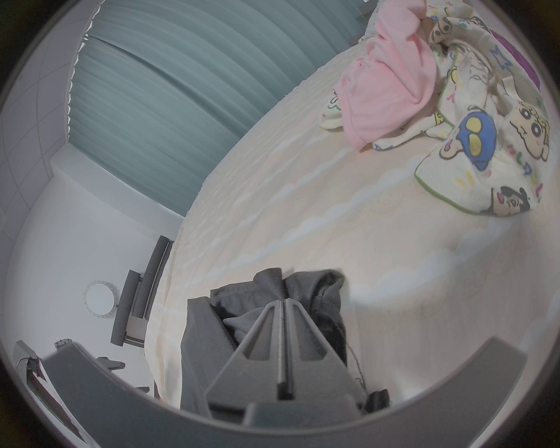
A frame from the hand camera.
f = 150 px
**Question:** Which one is closer to the lens, the spot at column 311, row 113 or the spot at column 341, row 172, in this image?
**Answer:** The spot at column 341, row 172.

**Question:** How much distance separates the camera from the spot at column 168, row 246 (millimeters)? Roughly is fine.
**Answer:** 1962 millimetres.

**Question:** What depth would a depth sensor at the camera report for the spot at column 293, row 284 (millimeters)? Roughly is fine.
**Answer:** 115 millimetres.

**Question:** The spot at column 151, row 162 is how far from the camera (millimeters)? Roughly is fine.
**Answer:** 1449 millimetres.

**Question:** distance from the spot at column 341, row 172 to the spot at column 311, row 260 (millimeters)? Roughly is fine.
**Answer:** 102 millimetres.

**Question:** How far away from the viewer does the spot at column 311, row 260 sit (millimeters)? Roughly is fine.
**Answer:** 132 millimetres.

**Question:** Calculate the distance from the spot at column 311, row 113 to the spot at column 168, row 246. Answer in millimeters. Roughly is fine.
**Answer:** 2486 millimetres.

